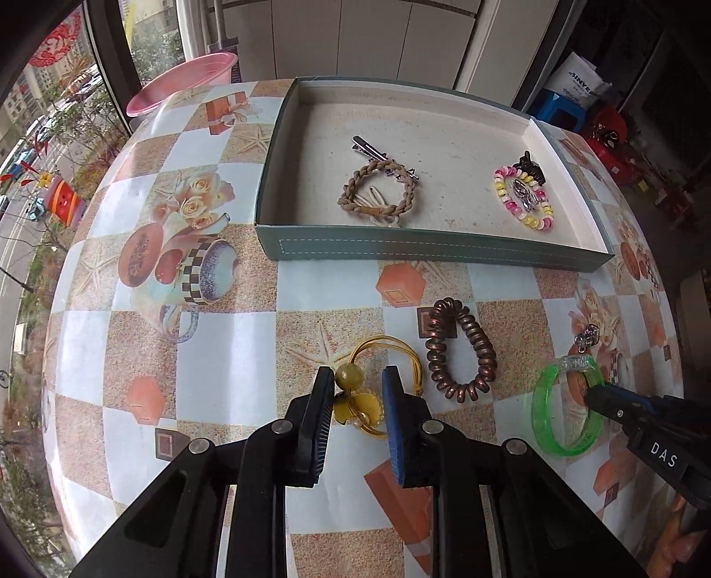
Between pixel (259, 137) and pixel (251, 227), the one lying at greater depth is pixel (259, 137).
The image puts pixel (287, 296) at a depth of 160 mm.
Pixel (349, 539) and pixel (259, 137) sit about 319 mm from each other.
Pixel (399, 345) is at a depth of 156 mm.
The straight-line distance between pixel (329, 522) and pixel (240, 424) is 74 mm.
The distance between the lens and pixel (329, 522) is 115 mm.
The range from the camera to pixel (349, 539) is 112 mm.
